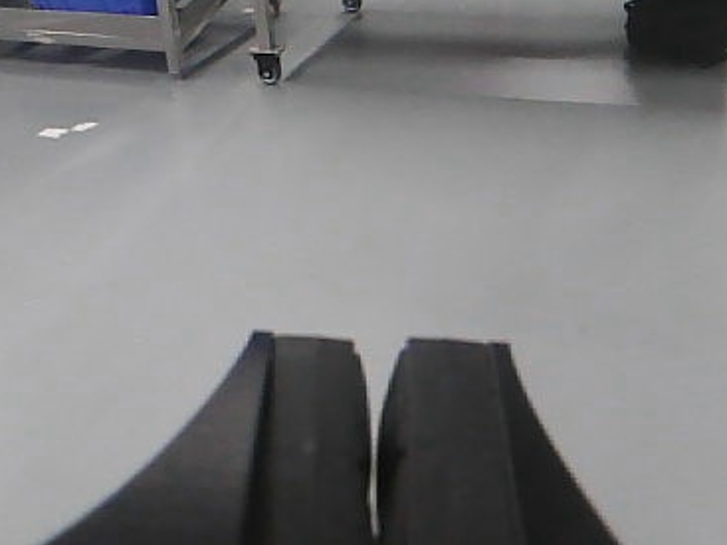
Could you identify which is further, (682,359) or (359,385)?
(682,359)

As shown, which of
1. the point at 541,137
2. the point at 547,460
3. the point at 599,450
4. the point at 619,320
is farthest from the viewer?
the point at 541,137

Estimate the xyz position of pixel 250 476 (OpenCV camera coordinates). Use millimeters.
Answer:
(-10, 18, 91)

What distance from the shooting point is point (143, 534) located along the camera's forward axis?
0.263 feet

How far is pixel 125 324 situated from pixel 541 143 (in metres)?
1.072

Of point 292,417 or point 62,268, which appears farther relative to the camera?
point 62,268

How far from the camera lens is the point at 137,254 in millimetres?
1939

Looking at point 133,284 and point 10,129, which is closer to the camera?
point 133,284

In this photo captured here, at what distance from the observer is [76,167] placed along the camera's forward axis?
7.550 ft

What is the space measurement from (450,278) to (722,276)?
483 millimetres

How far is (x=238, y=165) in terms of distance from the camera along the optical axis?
2.264 metres

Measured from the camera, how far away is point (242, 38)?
302.8cm

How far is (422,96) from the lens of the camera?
2.552 m

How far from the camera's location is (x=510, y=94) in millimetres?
2537

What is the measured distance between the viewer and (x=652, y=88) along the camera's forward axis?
2.529 meters

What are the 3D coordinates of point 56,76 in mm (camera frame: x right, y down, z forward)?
(-906, -578, 2832)

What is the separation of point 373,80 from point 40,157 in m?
0.908

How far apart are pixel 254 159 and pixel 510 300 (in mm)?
813

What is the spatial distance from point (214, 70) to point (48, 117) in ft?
1.659

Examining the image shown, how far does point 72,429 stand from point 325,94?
4.428 feet

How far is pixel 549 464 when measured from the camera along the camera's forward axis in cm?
9.7

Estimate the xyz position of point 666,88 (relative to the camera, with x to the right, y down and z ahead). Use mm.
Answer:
(788, -480, 2526)

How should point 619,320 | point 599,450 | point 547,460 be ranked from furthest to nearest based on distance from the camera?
point 619,320, point 599,450, point 547,460
